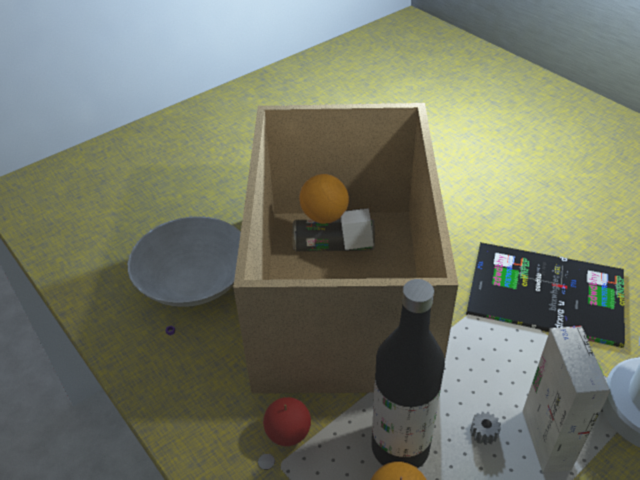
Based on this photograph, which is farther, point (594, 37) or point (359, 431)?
point (594, 37)

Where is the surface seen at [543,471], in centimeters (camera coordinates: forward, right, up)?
(84.1, 27.8, -28.8)

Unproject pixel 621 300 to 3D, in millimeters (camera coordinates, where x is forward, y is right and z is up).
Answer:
(1032, 460, -92)

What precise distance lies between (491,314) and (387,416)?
317mm

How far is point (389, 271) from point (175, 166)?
0.490 metres

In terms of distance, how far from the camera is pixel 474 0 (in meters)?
1.610

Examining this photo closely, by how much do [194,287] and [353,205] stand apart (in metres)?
0.311

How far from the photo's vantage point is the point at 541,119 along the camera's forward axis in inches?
55.00

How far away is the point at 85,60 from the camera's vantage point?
1.288 metres

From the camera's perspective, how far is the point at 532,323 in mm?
1005

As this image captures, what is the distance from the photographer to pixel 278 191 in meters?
1.164

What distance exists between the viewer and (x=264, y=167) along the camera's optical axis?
40.89 inches

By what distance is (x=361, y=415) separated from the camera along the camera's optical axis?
35.79 inches

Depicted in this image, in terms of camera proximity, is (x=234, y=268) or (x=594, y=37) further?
(x=594, y=37)

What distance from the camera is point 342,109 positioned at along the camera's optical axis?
1.048 m

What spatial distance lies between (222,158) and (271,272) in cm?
33.3

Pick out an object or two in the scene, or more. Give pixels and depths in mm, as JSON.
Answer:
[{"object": "bottle", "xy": [407, 382], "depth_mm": 718}, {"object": "gear", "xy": [482, 425], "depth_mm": 887}]

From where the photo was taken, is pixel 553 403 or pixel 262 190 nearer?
pixel 553 403
